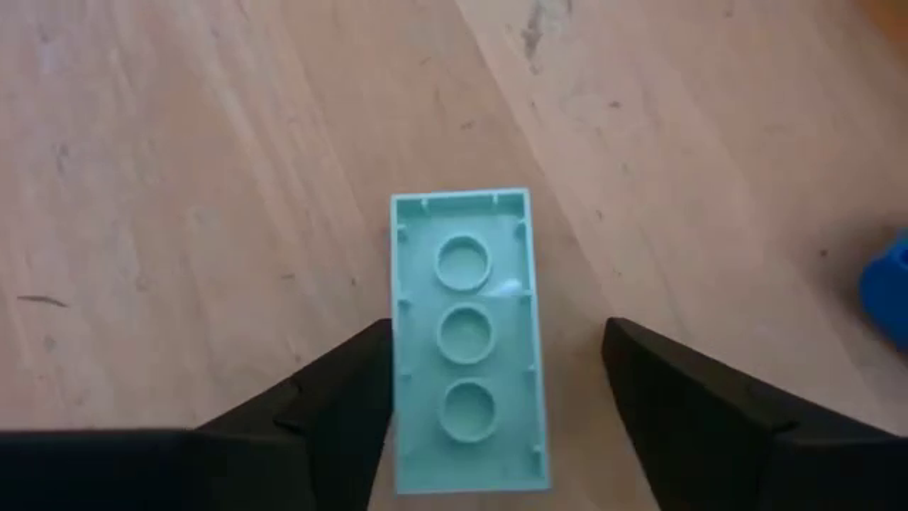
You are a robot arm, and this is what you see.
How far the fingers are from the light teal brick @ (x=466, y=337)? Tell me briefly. Measured from the fingertips, the light teal brick @ (x=466, y=337) is 0.6 in away.
